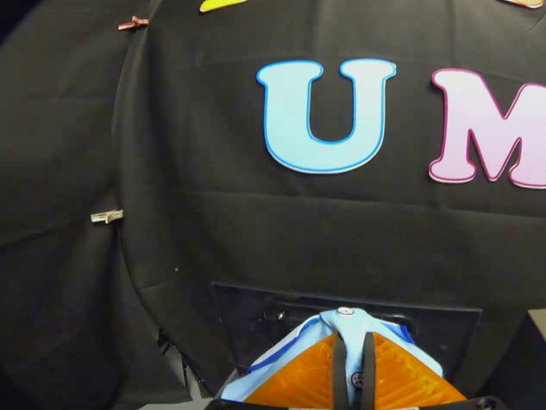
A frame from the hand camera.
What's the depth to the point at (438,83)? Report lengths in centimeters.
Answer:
I'd say 52.2cm.
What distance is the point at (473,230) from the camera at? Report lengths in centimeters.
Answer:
That's 56.0cm.
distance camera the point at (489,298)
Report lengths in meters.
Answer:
The camera is 0.566m from the point at (489,298).
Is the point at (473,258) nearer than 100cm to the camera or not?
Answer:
yes
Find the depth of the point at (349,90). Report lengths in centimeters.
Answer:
I'd say 60.1cm.
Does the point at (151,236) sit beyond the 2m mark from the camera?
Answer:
no
